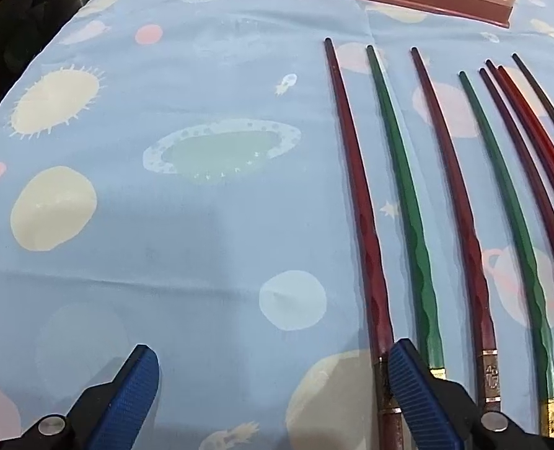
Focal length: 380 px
**Distance between the surface at x=464, y=259 and the surface at x=378, y=397 please
Use a full sentence.**
The distance from the surface at x=464, y=259 to the surface at x=378, y=397 is 0.069 m.

**What's the depth to the surface at x=365, y=379? Use a full sentence.**
From the lens, the surface at x=365, y=379 is about 0.122 m away.

**Quick one: depth of the surface at x=464, y=259? Use a full sentence.**
Relative to the camera, the surface at x=464, y=259 sits at a depth of 0.147 m.

**Which lies at the greater depth: the surface at x=369, y=275 or the surface at x=360, y=381? Use a full sentence.**
As for the surface at x=369, y=275 and the surface at x=360, y=381, the farther away is the surface at x=369, y=275.

**which one is more distant the surface at x=396, y=42 or the surface at x=378, y=397
Use a full sentence.**
Of the surface at x=396, y=42 and the surface at x=378, y=397, the one with the larger depth is the surface at x=396, y=42.

**Estimate the real-world distance between the surface at x=369, y=275 and the surface at x=365, y=379. Use a full sentence.**
Measured in 3D, the distance from the surface at x=369, y=275 to the surface at x=365, y=379 is 0.040 m.

**is the camera less than 0.05 m away from the surface at x=437, y=356
(yes/no)**
No.

